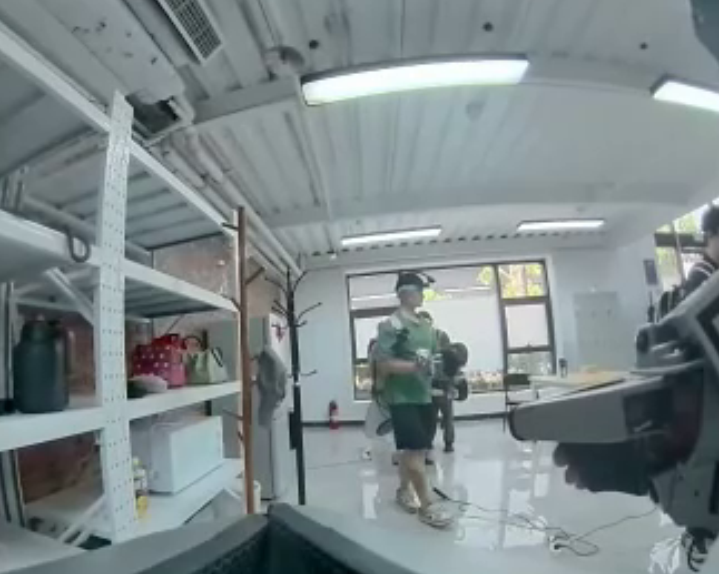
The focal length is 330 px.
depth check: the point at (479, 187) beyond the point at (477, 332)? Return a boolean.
false
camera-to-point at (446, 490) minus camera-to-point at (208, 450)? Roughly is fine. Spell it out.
one hundred twenty-one centimetres
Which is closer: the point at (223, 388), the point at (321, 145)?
the point at (223, 388)
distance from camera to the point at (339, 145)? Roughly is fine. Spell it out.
two hundred ninety-one centimetres
